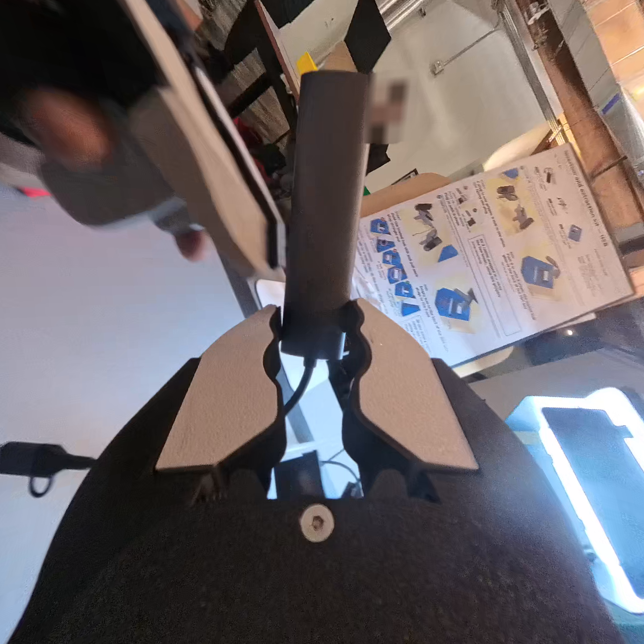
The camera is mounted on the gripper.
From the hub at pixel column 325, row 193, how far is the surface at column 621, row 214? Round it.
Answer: Roughly 5.02 m.
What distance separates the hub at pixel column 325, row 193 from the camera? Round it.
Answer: Roughly 0.11 m.
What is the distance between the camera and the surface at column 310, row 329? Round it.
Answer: Roughly 0.12 m.
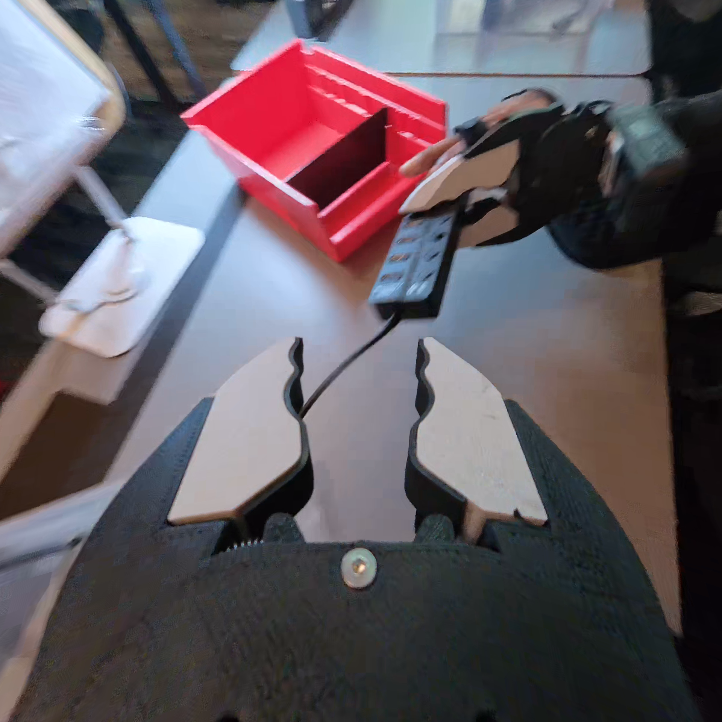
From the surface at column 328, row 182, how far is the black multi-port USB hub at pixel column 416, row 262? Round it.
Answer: Roughly 0.29 m.
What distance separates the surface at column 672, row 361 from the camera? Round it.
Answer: Roughly 0.32 m.
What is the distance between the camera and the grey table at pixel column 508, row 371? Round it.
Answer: Roughly 0.33 m.
